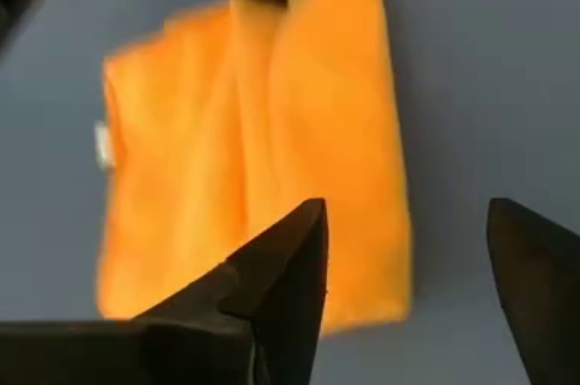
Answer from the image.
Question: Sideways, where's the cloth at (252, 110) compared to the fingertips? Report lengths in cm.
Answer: Left: 5.1 cm.

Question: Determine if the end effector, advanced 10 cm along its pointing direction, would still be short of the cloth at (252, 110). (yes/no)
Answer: No.

